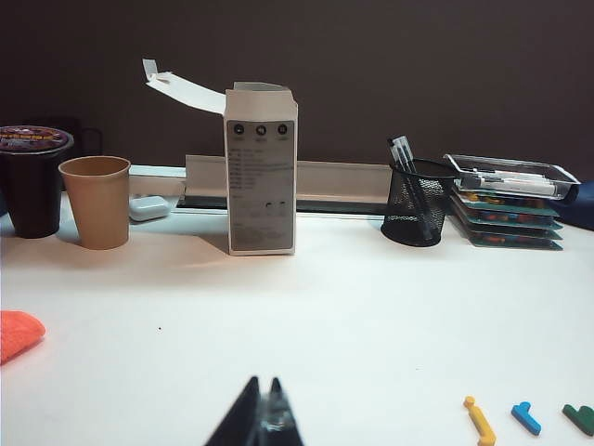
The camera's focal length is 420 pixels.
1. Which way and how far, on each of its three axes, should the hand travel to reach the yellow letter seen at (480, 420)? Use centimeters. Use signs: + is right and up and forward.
[+13.4, -19.1, +13.4]
